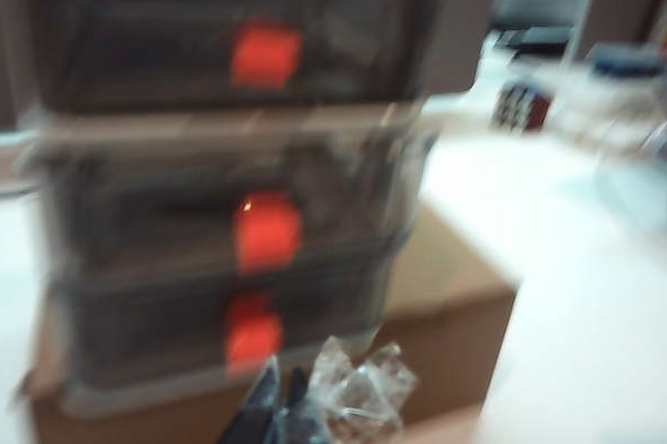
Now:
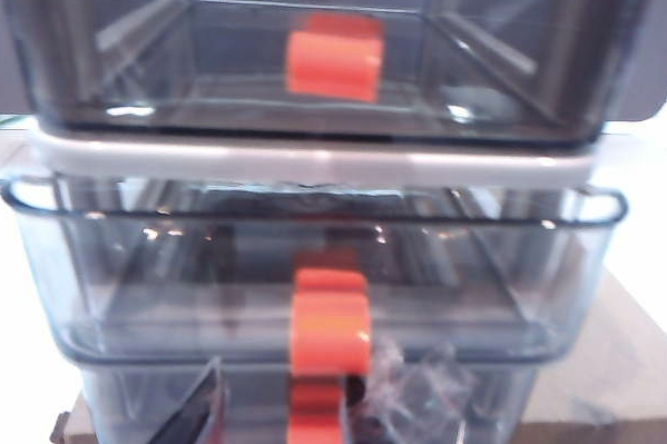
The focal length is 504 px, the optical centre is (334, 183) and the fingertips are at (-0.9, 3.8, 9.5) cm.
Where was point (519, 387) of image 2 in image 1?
[381, 280]
